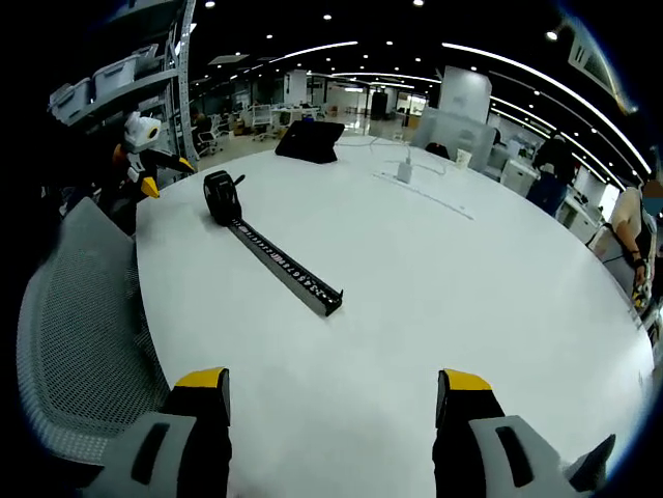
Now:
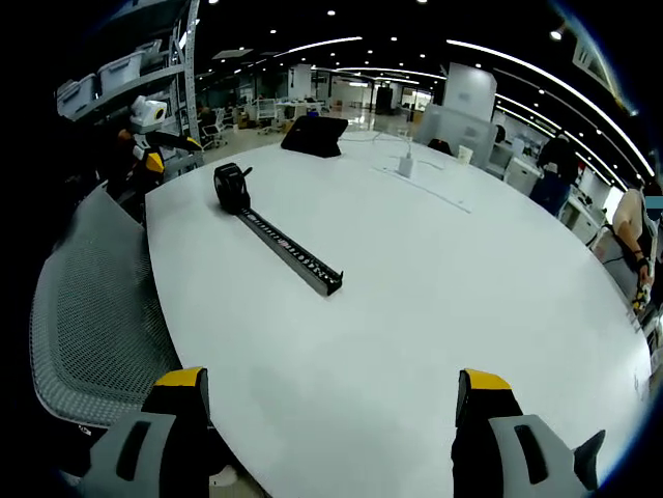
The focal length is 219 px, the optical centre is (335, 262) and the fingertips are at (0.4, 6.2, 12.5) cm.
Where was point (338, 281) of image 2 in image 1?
[337, 300]
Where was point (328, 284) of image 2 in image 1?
[327, 304]
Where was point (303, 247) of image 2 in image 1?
[297, 262]
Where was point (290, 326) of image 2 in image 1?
[285, 351]
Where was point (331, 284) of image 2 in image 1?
[330, 304]
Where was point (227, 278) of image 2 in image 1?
[217, 297]
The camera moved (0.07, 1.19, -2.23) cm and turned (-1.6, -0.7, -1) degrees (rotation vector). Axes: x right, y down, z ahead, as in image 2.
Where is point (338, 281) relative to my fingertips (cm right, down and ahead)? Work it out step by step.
Same point in image 1: (337, 300)
Lens distortion: small
Without the rotation = (337, 300) rotated by (1.6, 0.7, 1) degrees = (339, 294)
Parallax in y = 294 - 281 = 13 px
Pixels from centre = 294 - 262 = 32 px
Depth = (focal length * move down - pixels from centre * move ahead) / parallax = (219 * 1.19 - 32 * (-2.23)) / 13 = (260.61 - (-71.36)) / 13 = 331.97 / 13 = 25.5 cm
Right of the camera = (x - centre x) * depth / focal length = (338 - 335) * 25.5 / 219 = 0.3 cm
Down from the camera = (y - centre y) * depth / focal length = (281 - 262) * 25.5 / 219 = 2.2 cm
Offset = (right, down, depth) - fingertips = (0.3, 2.2, 25.5) - (0.4, 6.2, 12.5) = (-0.1, -4.0, 13.0) cm
If I closed now, would that point be between the fingertips? no
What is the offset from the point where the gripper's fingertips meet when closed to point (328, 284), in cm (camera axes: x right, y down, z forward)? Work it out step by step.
Same point in image 1: (327, 304)
Lens distortion: small
Without the rotation = (327, 304) rotated by (1.6, 0.7, 1) degrees = (329, 298)
Parallax in y = 298 - 284 = 14 px
Pixels from centre = 298 - 262 = 36 px
Depth = (focal length * move down - pixels from centre * move ahead) / parallax = (219 * 1.19 - 36 * (-2.23)) / 14 = (260.61 - (-80.28)) / 14 = 340.89 / 14 = 24.3 cm
Right of the camera = (x - centre x) * depth / focal length = (328 - 335) * 24.3 / 219 = -0.8 cm
Down from the camera = (y - centre y) * depth / focal length = (284 - 262) * 24.3 / 219 = 2.4 cm
Offset = (right, down, depth) - fingertips = (-0.8, 2.4, 24.3) - (0.4, 6.2, 12.5) = (-1.2, -3.8, 11.8) cm
If I closed now, would that point be between the fingertips? no
